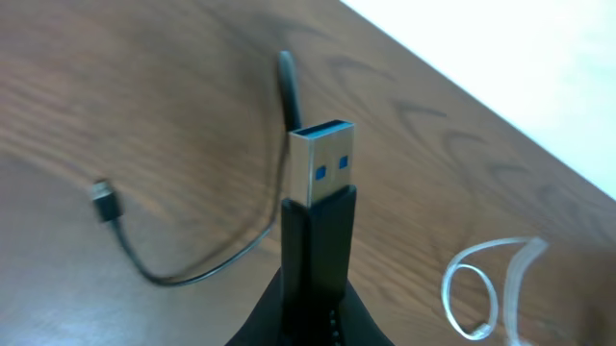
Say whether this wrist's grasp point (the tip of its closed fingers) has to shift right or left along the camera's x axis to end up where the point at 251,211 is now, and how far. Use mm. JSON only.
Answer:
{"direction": "left", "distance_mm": 59}

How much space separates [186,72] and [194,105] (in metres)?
0.036

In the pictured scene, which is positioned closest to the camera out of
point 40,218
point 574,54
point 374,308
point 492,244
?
point 40,218

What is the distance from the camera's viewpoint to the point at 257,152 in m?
0.337

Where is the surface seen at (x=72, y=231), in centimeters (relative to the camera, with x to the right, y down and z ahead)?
(-19.7, 4.8, 25.6)

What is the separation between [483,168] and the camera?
49.3 centimetres

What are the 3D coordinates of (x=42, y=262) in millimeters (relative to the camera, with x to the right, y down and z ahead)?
(-212, 71, 245)

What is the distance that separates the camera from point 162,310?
0.898 feet

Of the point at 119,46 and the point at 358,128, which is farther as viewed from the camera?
the point at 358,128

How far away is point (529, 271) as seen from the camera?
0.497m

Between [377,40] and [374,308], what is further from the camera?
[377,40]

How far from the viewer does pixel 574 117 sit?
1.614 ft

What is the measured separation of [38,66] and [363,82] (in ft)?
1.120

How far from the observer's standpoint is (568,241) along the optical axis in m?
0.558

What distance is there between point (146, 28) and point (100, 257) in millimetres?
222

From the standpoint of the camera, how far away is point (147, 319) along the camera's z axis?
0.879ft

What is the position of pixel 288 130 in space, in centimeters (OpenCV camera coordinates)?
(-2.5, -5.0, 35.8)

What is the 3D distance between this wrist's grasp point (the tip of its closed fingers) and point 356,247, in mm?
284

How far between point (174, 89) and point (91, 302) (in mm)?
203

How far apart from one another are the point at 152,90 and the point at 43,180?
0.118 metres

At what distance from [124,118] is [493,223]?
0.510m

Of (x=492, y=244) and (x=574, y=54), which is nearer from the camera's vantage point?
(x=574, y=54)

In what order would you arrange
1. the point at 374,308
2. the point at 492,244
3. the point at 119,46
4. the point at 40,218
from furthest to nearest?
1. the point at 492,244
2. the point at 374,308
3. the point at 119,46
4. the point at 40,218

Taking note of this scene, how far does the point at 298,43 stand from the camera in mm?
384

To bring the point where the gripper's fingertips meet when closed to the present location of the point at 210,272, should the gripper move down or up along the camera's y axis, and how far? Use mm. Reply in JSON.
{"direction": "down", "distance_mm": 60}

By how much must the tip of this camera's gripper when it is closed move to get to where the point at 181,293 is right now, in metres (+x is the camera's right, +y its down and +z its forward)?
(-0.116, 0.075, 0.187)

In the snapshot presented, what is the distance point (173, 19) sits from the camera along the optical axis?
0.323 m
